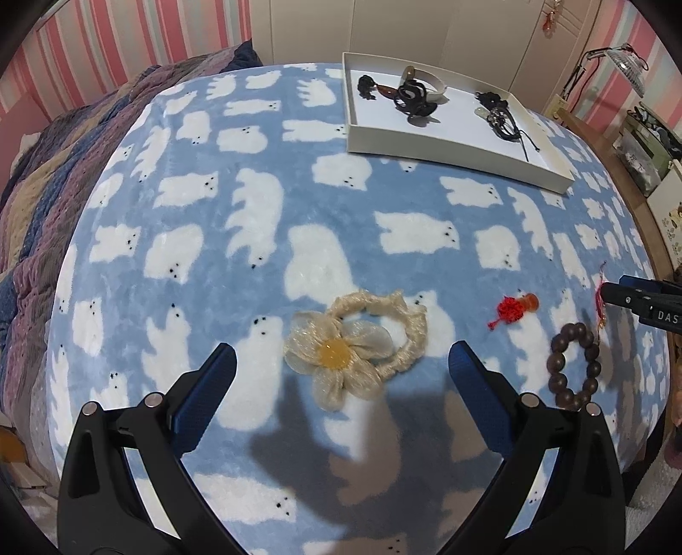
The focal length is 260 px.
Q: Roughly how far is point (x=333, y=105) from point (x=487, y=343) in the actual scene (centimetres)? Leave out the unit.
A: 31.3
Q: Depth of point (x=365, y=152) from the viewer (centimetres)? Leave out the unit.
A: 24.7
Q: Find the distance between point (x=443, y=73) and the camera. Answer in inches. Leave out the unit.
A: 13.0
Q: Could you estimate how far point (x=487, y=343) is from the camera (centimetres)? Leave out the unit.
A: 18.0
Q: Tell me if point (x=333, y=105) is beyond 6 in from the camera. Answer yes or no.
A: Yes
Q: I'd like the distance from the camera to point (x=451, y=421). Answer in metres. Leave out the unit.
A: 0.155
